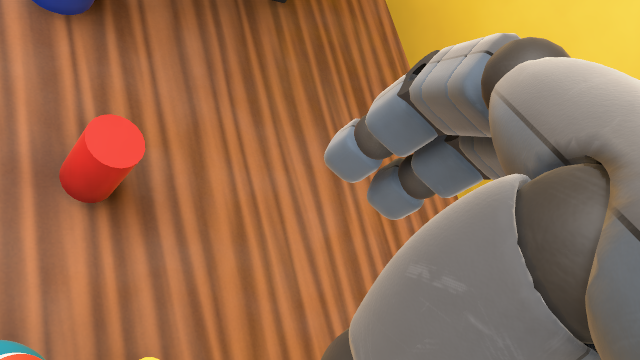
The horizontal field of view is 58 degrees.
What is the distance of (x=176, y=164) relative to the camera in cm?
40.3

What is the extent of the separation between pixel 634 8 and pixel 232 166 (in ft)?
1.98

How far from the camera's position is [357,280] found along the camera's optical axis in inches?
18.12

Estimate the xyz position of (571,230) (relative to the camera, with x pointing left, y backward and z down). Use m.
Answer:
(-0.029, -0.067, 0.006)

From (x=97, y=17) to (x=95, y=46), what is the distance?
1.03 inches

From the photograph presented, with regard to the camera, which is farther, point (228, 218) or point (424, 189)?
point (228, 218)

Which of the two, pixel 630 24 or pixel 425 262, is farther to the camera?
pixel 630 24

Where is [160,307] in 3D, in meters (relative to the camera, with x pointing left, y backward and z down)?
(0.099, -0.354, 0.079)

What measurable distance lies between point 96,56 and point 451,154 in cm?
31.8

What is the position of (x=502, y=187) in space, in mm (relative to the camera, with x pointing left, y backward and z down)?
(-24, -76, 1)

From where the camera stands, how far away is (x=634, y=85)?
0.271ft

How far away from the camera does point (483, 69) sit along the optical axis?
0.390ft

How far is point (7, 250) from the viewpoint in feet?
1.03

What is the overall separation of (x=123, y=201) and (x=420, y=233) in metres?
0.32

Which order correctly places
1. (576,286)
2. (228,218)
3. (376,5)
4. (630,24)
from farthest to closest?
(630,24)
(376,5)
(228,218)
(576,286)

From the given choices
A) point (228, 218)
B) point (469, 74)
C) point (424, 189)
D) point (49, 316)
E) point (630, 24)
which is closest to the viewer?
point (469, 74)

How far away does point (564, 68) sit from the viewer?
0.306 ft

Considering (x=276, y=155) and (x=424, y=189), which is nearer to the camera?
(x=424, y=189)

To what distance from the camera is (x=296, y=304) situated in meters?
0.41

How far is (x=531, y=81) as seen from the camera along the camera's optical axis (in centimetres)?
9.4

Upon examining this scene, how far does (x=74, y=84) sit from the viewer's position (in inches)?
14.99

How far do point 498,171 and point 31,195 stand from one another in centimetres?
28.6

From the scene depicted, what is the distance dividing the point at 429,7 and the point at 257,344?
0.77 m
